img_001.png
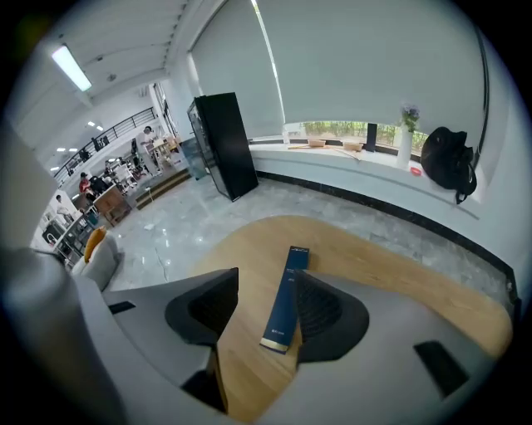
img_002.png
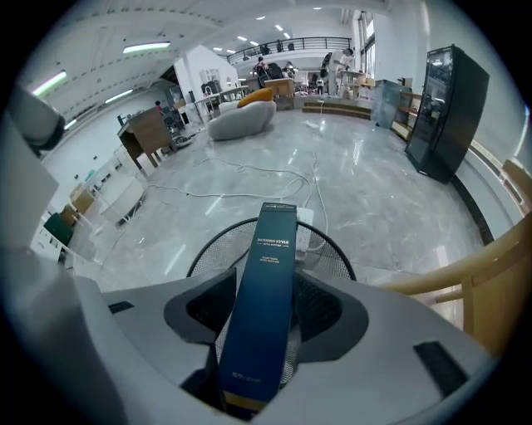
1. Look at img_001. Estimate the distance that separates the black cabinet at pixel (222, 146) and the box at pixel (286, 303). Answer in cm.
The 3D distance between the black cabinet at pixel (222, 146) and the box at pixel (286, 303) comes to 122.2 centimetres.
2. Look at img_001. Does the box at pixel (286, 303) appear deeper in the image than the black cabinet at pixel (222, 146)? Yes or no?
No.
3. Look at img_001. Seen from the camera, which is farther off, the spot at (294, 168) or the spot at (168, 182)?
For the spot at (294, 168) versus the spot at (168, 182), the deeper object is the spot at (168, 182).
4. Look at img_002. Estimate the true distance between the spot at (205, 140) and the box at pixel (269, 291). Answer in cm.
The box at pixel (269, 291) lies at a distance from the spot at (205, 140) of about 205.9 centimetres.
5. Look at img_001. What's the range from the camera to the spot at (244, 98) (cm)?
The camera is separated from the spot at (244, 98) by 126.0 centimetres.
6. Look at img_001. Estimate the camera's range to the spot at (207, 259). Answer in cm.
The range from the camera to the spot at (207, 259) is 28.8 centimetres.
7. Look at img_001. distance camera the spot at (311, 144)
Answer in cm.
The distance from the camera to the spot at (311, 144) is 107.8 centimetres.
